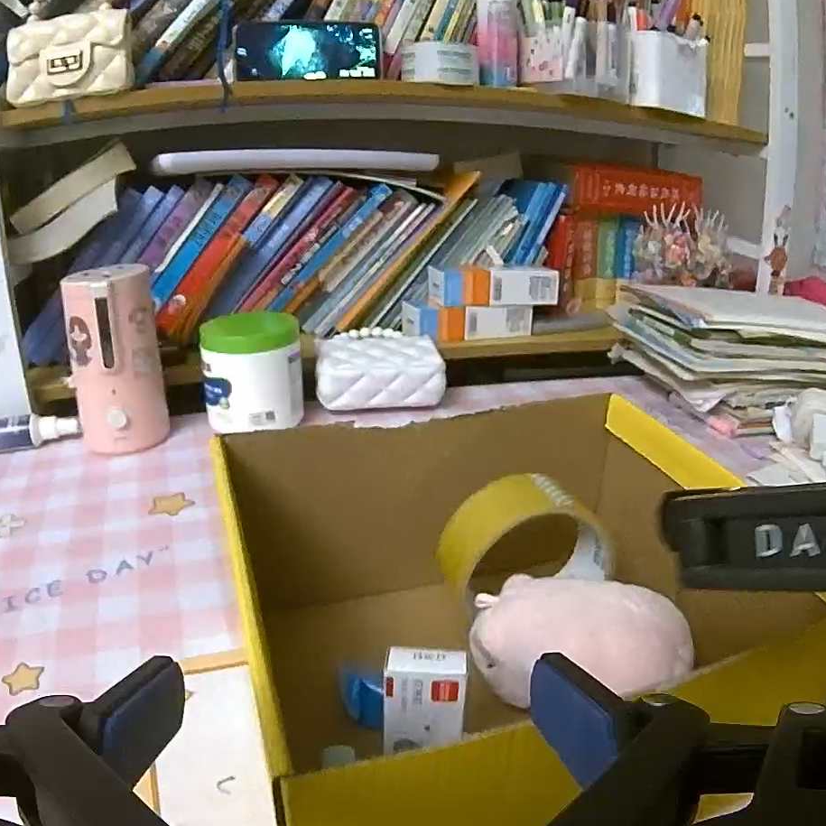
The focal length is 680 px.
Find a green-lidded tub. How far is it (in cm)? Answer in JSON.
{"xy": [251, 373], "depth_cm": 57.8}
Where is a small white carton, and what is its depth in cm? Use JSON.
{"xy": [422, 691], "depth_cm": 24.3}
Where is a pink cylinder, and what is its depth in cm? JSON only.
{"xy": [116, 357], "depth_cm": 54.9}
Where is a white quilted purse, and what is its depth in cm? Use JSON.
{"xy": [379, 368], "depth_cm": 63.6}
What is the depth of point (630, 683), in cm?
25.8
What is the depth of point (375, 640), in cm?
37.6
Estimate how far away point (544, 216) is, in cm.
75.6
